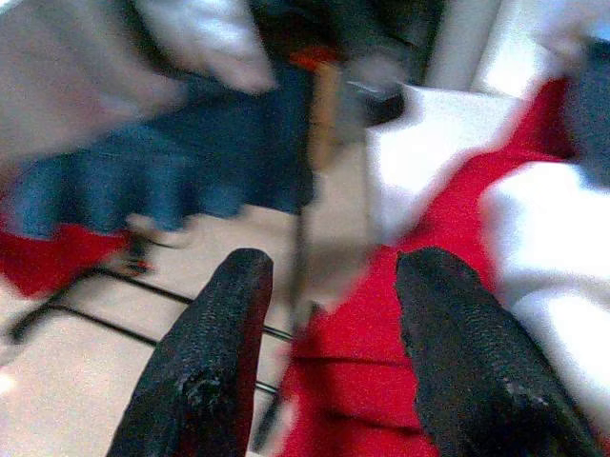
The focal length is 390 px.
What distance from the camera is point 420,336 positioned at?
0.271 feet

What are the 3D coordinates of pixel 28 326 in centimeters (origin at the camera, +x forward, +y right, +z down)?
(88.3, -63.2, 23.1)

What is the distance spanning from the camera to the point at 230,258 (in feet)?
0.297

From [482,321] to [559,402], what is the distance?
0.049 ft

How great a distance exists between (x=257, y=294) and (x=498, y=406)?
0.048m

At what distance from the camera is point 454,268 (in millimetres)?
82

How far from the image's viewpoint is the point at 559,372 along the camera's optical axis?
61 millimetres

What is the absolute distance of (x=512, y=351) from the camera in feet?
0.200

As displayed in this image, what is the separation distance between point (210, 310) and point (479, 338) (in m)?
0.046

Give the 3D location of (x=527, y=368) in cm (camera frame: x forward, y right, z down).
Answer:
(5.9, 3.4, 2.2)

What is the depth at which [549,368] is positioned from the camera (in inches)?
2.32

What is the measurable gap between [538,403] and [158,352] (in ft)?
0.193

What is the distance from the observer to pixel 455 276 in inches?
3.07

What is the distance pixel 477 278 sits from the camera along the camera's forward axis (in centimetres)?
7.8

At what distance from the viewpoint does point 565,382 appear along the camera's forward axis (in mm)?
60

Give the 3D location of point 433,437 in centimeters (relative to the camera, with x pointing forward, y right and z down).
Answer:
(7.4, 2.5, 4.1)
